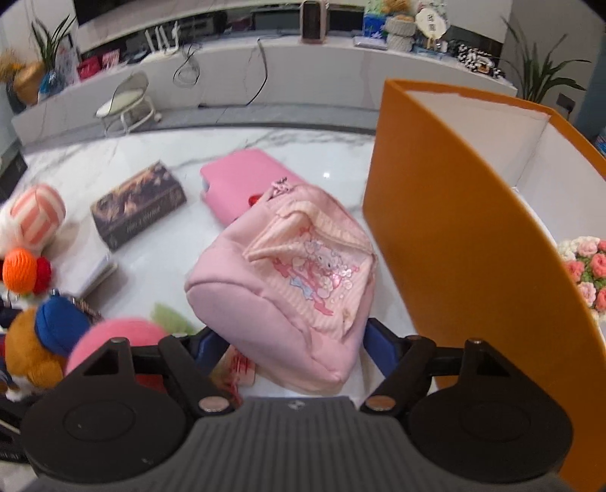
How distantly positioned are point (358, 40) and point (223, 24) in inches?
28.35

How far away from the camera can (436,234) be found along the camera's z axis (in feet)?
0.441

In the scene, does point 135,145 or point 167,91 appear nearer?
point 135,145

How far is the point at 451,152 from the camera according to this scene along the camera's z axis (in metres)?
0.107

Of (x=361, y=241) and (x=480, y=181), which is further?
(x=361, y=241)

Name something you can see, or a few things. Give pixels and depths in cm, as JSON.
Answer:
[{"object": "pink backpack", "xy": [287, 288], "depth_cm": 11.2}, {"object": "orange container", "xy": [455, 242], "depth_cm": 12.1}]

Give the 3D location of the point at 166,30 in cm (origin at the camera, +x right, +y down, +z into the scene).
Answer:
(-70.4, -120.5, 104.1)

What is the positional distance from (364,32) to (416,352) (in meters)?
1.505

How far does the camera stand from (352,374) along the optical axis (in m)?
0.158

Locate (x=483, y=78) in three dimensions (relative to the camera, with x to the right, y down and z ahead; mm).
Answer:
(844, -809, 902)

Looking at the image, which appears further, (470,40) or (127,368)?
(470,40)

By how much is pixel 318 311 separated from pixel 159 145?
0.321 meters

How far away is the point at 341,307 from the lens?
11.8 centimetres

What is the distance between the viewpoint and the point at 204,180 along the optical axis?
230 mm

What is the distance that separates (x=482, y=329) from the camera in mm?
107

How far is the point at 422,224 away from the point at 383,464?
0.131 meters

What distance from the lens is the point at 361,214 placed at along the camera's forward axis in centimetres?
23.5

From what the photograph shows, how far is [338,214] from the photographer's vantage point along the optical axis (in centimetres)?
13.3
